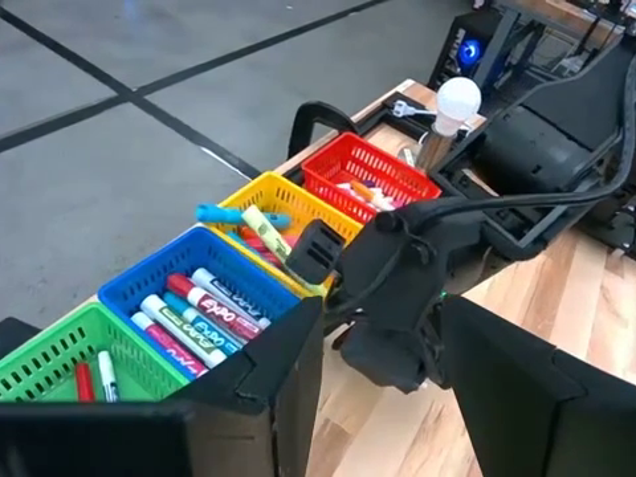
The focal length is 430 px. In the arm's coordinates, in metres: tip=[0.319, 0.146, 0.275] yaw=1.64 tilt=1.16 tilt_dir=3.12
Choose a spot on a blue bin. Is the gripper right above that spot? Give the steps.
Blue bin: pixel (199, 251)
Going straight down, the gripper lands: below the picture
Error right in the picture ~ -0.115 m
Error up in the picture ~ 0.233 m
Picture right, in the arm's axes = (cos(yaw), sin(yaw)) = (cos(1.64), sin(1.64)) = (-0.069, 0.998)
Picture up, in the arm's axes = (-sin(yaw), cos(yaw)) = (-0.998, -0.069)
Move = error right * picture right + error up * picture up = -0.115 * (-0.069, 0.998) + 0.233 * (-0.998, -0.069) = (-0.225, -0.131) m
Target = tip + move = (0.319, 0.146) + (-0.225, -0.131) = (0.094, 0.015) m
Length of the move = sqrt((-0.225)**2 + (-0.131)**2) = 0.260 m
Lined up (within 0.02 m)? 0.260 >= 0.02, so no
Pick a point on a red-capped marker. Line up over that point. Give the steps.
Red-capped marker: pixel (207, 304)
Going straight down, the gripper lands: below the picture
Error right in the picture ~ -0.095 m
Error up in the picture ~ 0.175 m
Picture right, in the arm's axes = (cos(yaw), sin(yaw)) = (cos(1.64), sin(1.64)) = (-0.069, 0.998)
Picture up, in the arm's axes = (-sin(yaw), cos(yaw)) = (-0.998, -0.069)
Move = error right * picture right + error up * picture up = -0.095 * (-0.069, 0.998) + 0.175 * (-0.998, -0.069) = (-0.168, -0.107) m
Target = tip + move = (0.319, 0.146) + (-0.168, -0.107) = (0.151, 0.039) m
Length of the move = sqrt((-0.168)**2 + (-0.107)**2) = 0.199 m
Already lined up (within 0.02 m)? 0.199 >= 0.02, so no
